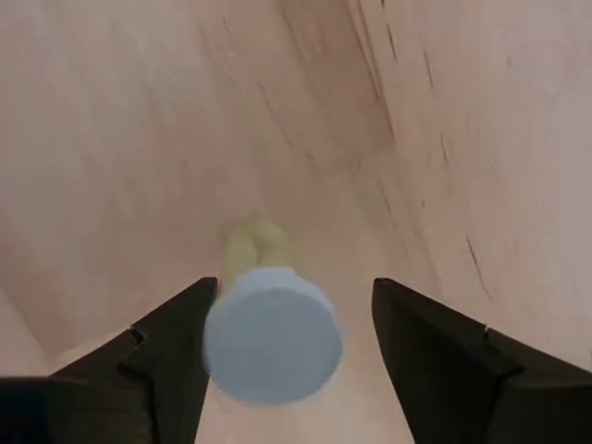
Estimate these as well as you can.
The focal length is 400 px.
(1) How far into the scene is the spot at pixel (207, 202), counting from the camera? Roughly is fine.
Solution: 13 cm
